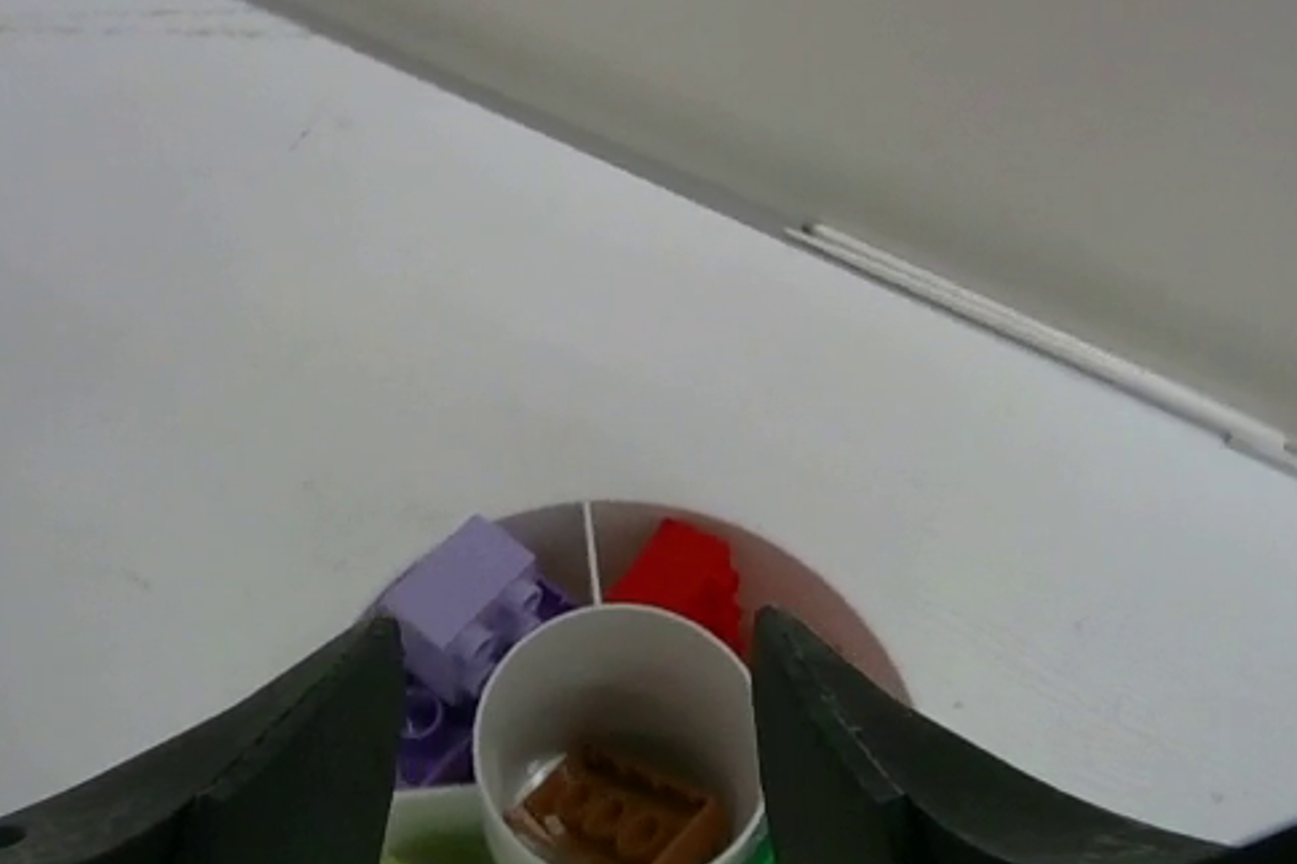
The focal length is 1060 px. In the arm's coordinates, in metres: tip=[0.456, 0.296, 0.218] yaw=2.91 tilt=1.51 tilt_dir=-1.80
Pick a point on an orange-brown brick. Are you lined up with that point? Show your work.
Orange-brown brick: pixel (616, 817)
Where the gripper would land, going straight down: (568, 845)
Gap right in the image ≈ 0.011 m
Gap up in the image ≈ 0.007 m
Image right, in the arm's axes = (cos(yaw), sin(yaw)) = (cos(2.91), sin(2.91)) = (-0.973, 0.230)
Image up, in the arm's axes = (-sin(yaw), cos(yaw)) = (-0.230, -0.973)
Move = gap right * image right + gap up * image up = 0.011 * (-0.973, 0.230) + 0.007 * (-0.230, -0.973) = (-0.012, -0.004) m
Goal = tip + move = (0.456, 0.296) + (-0.012, -0.004) = (0.444, 0.292) m
Distance to move = sqrt((-0.012)^2 + (-0.004)^2) = 0.013 m
Lined up (within 0.02 m)? 0.013 < 0.02, so yes
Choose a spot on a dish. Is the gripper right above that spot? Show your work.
Dish: pixel (841, 608)
Where the gripper would land, going straight down: (568, 845)
Gap right in the image ≈ 0.068 m
Gap up in the image ≈ 0.062 m
Image right, in the arm's axes = (cos(yaw), sin(yaw)) = (cos(2.91), sin(2.91)) = (-0.973, 0.230)
Image up, in the arm's axes = (-sin(yaw), cos(yaw)) = (-0.230, -0.973)
Move = gap right * image right + gap up * image up = 0.068 * (-0.973, 0.230) + 0.062 * (-0.230, -0.973) = (-0.080, -0.045) m
Goal = tip + move = (0.456, 0.296) + (-0.080, -0.045) = (0.376, 0.251) m
Distance to move = sqrt((-0.080)^2 + (-0.045)^2) = 0.092 m
Lined up (within 0.02 m)? 0.092 >= 0.02, so no
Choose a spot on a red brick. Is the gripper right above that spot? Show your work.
Red brick: pixel (683, 576)
Where the gripper would land, going straight down: (568, 845)
Gap right in the image ≈ 0.027 m
Gap up in the image ≈ 0.069 m
Image right, in the arm's axes = (cos(yaw), sin(yaw)) = (cos(2.91), sin(2.91)) = (-0.973, 0.230)
Image up, in the arm's axes = (-sin(yaw), cos(yaw)) = (-0.230, -0.973)
Move = gap right * image right + gap up * image up = 0.027 * (-0.973, 0.230) + 0.069 * (-0.230, -0.973) = (-0.042, -0.061) m
Goal = tip + move = (0.456, 0.296) + (-0.042, -0.061) = (0.414, 0.235) m
Distance to move = sqrt((-0.042)^2 + (-0.061)^2) = 0.074 m
Lined up (within 0.02 m)? 0.074 >= 0.02, so no
